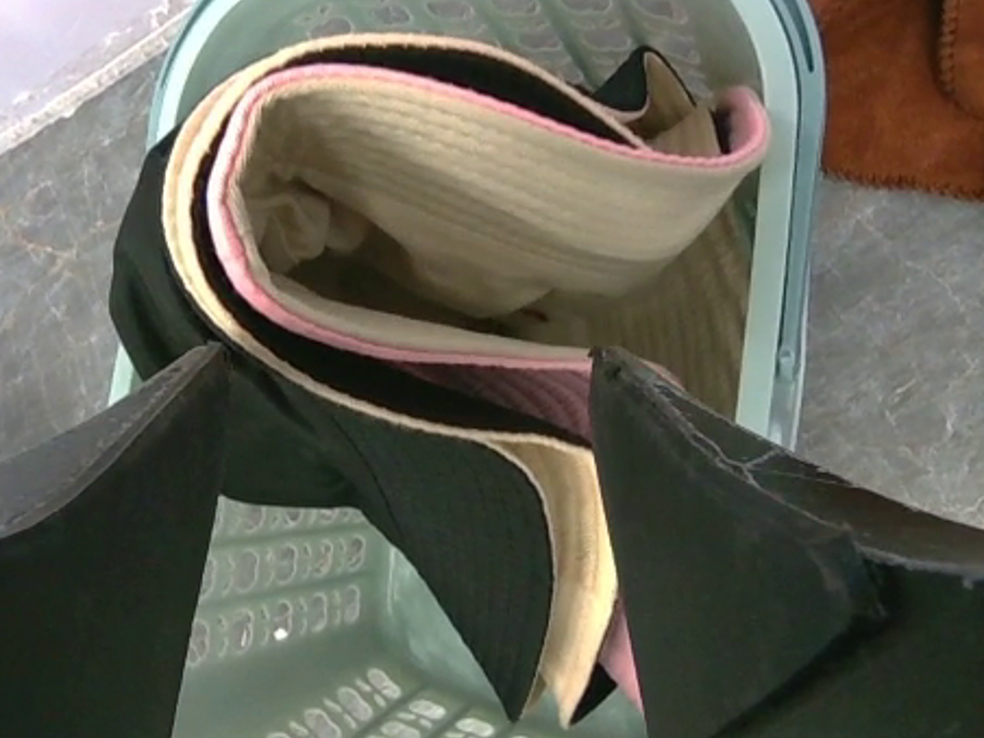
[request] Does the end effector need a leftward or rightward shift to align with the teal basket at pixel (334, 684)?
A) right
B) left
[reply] B
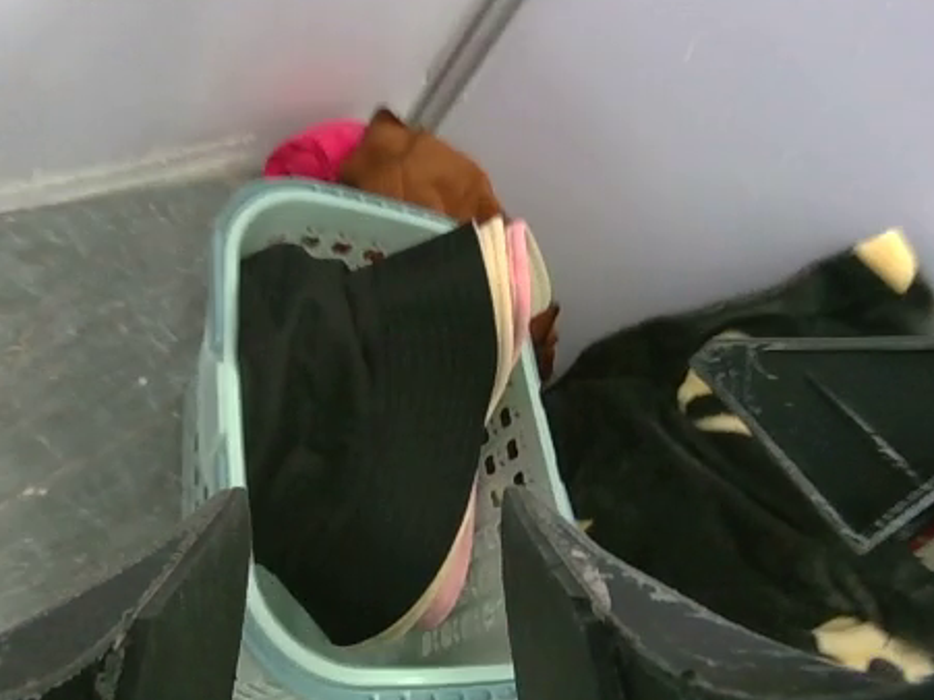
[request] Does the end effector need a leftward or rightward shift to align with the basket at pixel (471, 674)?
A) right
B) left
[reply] A
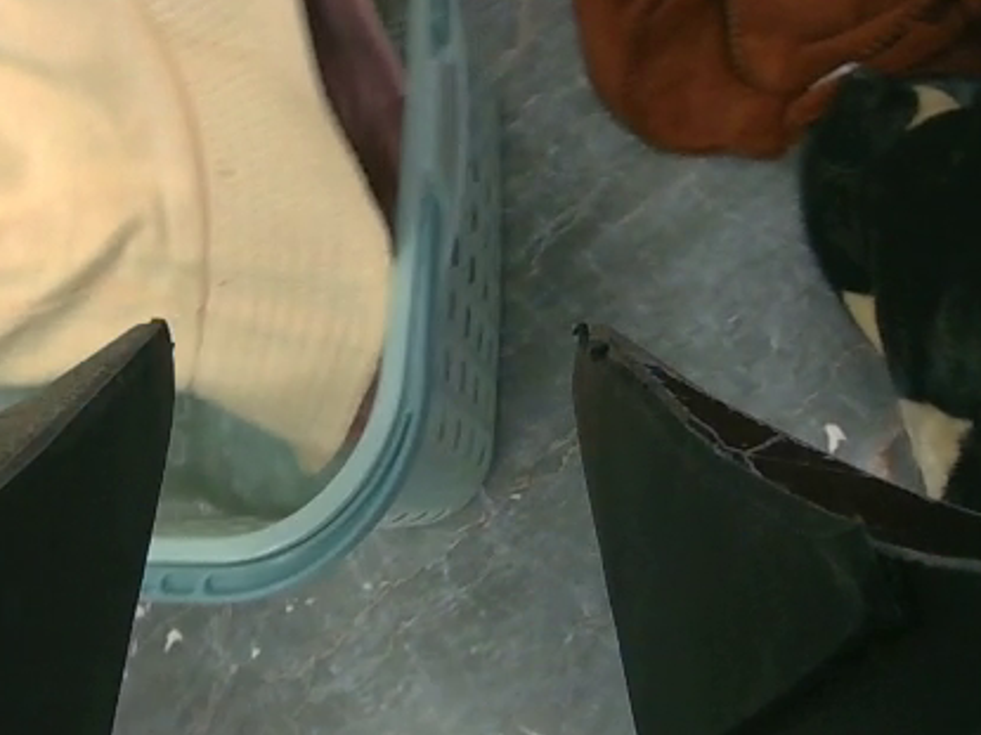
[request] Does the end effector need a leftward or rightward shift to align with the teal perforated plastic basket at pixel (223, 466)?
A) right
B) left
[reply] B
